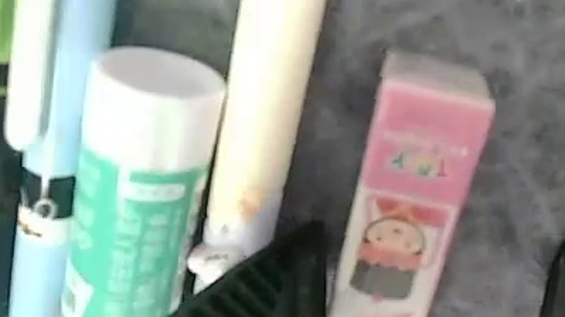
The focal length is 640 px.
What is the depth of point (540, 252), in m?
0.120
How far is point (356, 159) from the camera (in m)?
0.114
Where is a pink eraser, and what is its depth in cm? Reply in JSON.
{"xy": [434, 115], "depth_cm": 9.5}
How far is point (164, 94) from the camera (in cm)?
9.4
